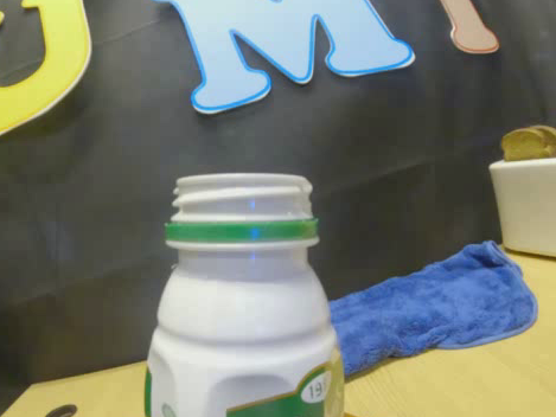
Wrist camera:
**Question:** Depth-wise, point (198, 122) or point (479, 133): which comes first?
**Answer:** point (198, 122)

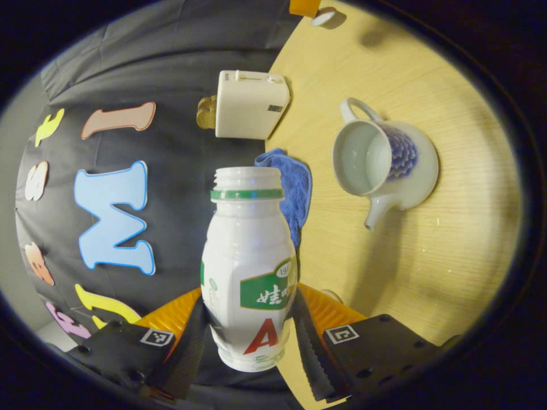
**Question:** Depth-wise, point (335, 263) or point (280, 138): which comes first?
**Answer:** point (335, 263)

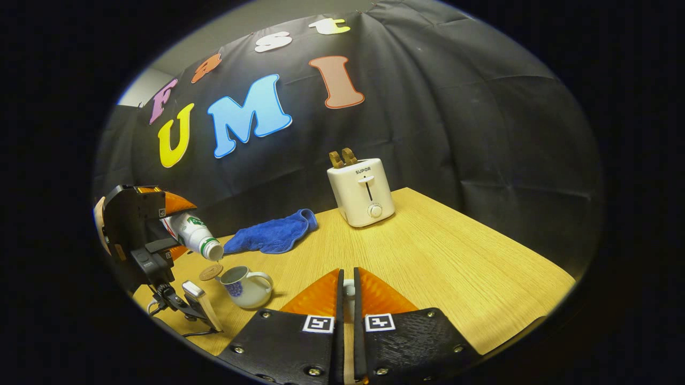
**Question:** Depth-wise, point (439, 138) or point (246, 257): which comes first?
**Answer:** point (246, 257)

